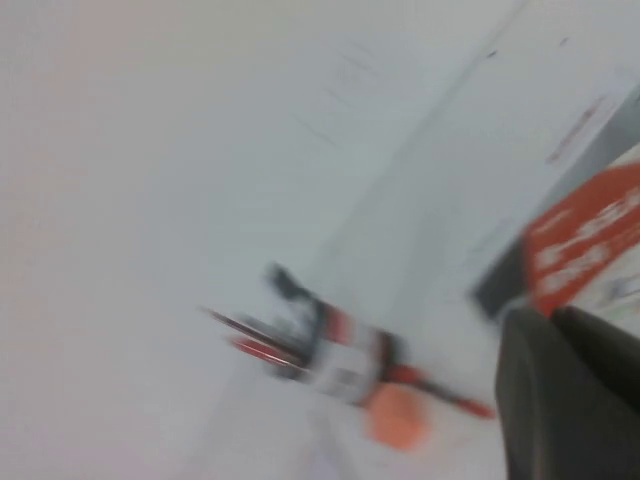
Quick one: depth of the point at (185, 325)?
~0.86 m
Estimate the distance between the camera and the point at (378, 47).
~0.70 m
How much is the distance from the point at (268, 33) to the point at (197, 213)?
~0.24 m
